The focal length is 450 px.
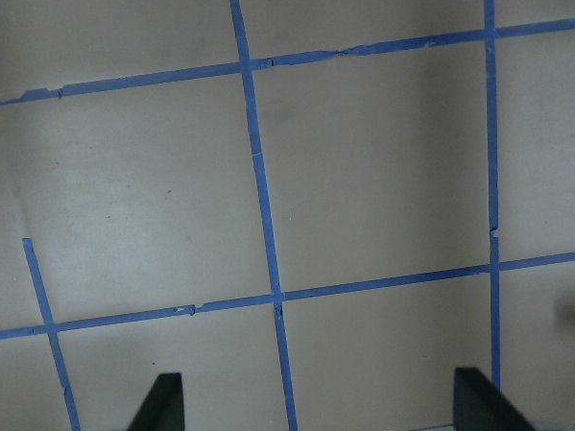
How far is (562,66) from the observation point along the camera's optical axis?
0.447 metres

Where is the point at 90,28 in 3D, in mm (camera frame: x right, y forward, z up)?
(-183, 413, 174)

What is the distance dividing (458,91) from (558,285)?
0.815 feet

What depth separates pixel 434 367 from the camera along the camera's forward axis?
519mm

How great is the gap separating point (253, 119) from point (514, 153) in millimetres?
270

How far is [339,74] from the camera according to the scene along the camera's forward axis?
0.437m

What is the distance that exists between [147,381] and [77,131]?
28.4 cm

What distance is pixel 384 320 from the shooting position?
501mm

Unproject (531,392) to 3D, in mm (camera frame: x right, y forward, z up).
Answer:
(293, 536, -213)

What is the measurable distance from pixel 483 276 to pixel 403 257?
0.093 m

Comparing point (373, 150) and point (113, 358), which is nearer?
point (373, 150)

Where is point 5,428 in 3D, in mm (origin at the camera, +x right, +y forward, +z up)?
(-328, 507, -248)

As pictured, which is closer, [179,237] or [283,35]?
[283,35]

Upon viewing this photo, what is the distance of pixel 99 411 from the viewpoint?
50.8 cm

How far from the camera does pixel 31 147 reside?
43.6 centimetres

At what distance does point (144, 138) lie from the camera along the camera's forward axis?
441 mm

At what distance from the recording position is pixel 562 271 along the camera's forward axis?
49.8 centimetres

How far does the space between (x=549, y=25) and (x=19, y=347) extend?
64.4cm

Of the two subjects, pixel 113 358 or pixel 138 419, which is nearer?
pixel 138 419

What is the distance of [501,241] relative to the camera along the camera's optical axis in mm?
486

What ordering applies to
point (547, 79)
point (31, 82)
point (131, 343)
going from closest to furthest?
point (31, 82) → point (547, 79) → point (131, 343)

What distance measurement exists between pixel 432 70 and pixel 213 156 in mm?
232

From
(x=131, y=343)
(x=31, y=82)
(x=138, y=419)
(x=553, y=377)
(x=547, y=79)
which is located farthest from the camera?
(x=553, y=377)
